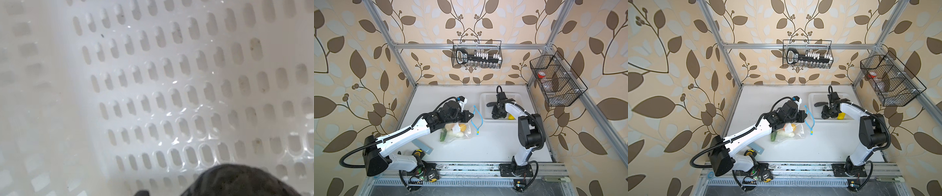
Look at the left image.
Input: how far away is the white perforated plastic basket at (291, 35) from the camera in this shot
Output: 0.105 m
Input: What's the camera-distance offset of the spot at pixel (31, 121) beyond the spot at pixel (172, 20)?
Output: 0.031 m
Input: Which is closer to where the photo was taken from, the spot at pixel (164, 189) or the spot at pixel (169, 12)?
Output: The spot at pixel (169, 12)
